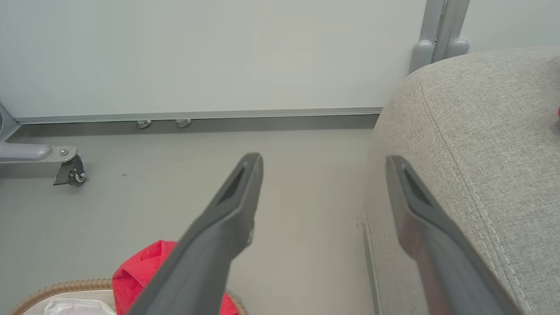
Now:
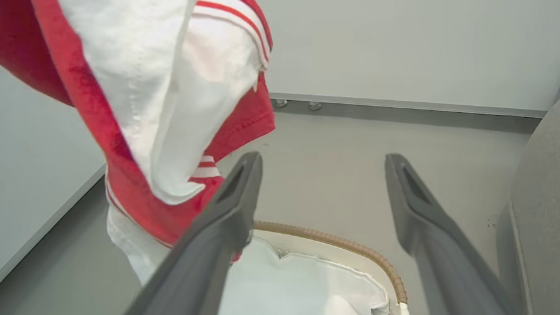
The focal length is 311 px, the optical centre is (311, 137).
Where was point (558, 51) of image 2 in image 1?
[398, 51]
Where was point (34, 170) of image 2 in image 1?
out of view
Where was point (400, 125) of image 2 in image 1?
[273, 133]
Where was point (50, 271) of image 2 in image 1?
out of view
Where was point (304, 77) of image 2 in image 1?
[160, 94]
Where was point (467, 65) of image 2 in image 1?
[322, 70]
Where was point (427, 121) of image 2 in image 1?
[299, 126]
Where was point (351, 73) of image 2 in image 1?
[210, 85]
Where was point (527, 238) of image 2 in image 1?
[372, 241]
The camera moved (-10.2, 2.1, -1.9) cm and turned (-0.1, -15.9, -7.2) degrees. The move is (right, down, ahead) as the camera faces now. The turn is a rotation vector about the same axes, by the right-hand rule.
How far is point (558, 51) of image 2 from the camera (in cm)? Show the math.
In image 1: (398, 51)
Lens distortion: too large to triangulate
Depth: about 55.3 cm
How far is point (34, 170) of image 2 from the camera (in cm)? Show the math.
In image 1: out of view, so can't triangulate
Depth: about 54.6 cm
